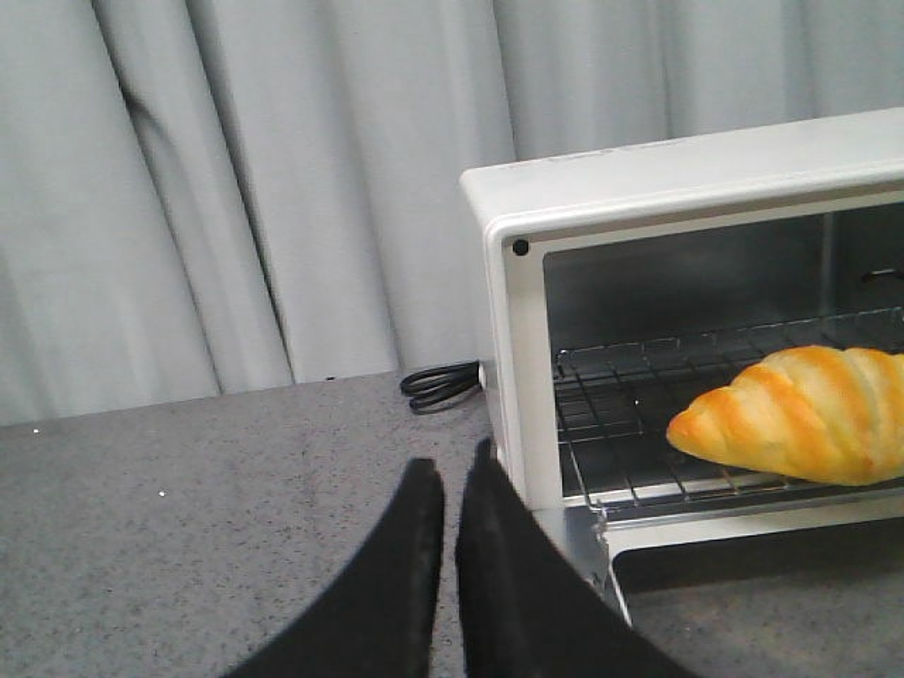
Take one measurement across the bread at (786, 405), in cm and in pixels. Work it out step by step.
Real size ≈ 6.0 cm
Endpoints: (784, 474), (789, 349)
Apparent size = √((789 - 784)² + (474 - 349)²) = 125 px
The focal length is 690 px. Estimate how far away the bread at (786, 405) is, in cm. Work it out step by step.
Depth = focal length × real size / apparent size = 690 × 6.0 / 125 = 33.1 cm
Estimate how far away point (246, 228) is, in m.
0.650
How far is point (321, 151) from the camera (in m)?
0.630
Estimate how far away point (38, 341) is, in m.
0.682
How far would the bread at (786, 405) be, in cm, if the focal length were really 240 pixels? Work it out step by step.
Depth = focal length × real size / apparent size = 240 × 6.0 / 125 = 11.5 cm
